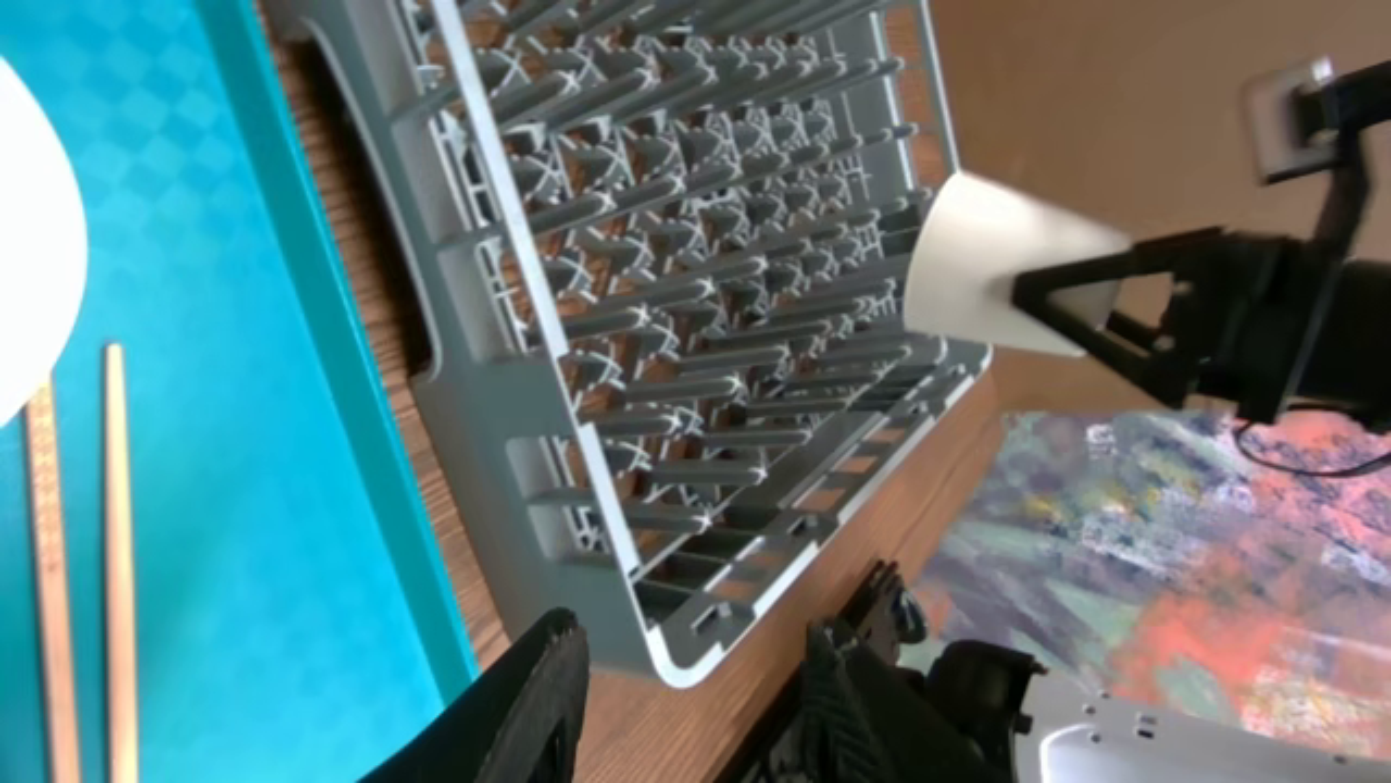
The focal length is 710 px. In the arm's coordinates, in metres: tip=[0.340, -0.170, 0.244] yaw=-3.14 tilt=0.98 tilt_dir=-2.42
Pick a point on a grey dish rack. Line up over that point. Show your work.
Grey dish rack: pixel (770, 399)
Spot straight below the gripper: (189, 533)
Gap right in the picture ≈ 0.348 m
Gap up in the picture ≈ 0.082 m
Picture right, in the arm's axes = (cos(yaw), sin(yaw)) = (cos(-3.14), sin(-3.14)) = (-1.000, -0.002)
Picture up, in the arm's axes = (-sin(yaw), cos(yaw)) = (0.002, -1.000)
Move = gap right * picture right + gap up * picture up = 0.348 * (-1.000, -0.002) + 0.082 * (0.002, -1.000) = (-0.348, -0.083) m
New position = tip + move = (0.340, -0.170) + (-0.348, -0.083) = (-0.008, -0.253) m
Length of the move = sqrt((-0.348)^2 + (-0.083)^2) = 0.358 m
Lined up already (within 0.02 m)? 0.358 >= 0.02, so no
